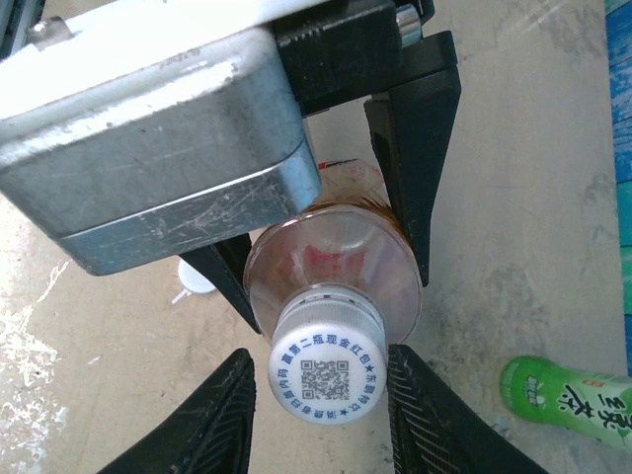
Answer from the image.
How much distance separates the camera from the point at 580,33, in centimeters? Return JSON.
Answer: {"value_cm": 57.1}
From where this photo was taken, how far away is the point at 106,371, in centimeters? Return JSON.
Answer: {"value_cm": 29.7}
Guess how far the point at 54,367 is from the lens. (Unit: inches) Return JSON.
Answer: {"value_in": 11.3}
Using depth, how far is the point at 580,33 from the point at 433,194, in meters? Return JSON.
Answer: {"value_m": 0.643}
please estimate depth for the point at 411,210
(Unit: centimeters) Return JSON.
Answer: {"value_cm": 12.6}
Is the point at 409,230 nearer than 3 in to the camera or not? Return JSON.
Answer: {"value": false}
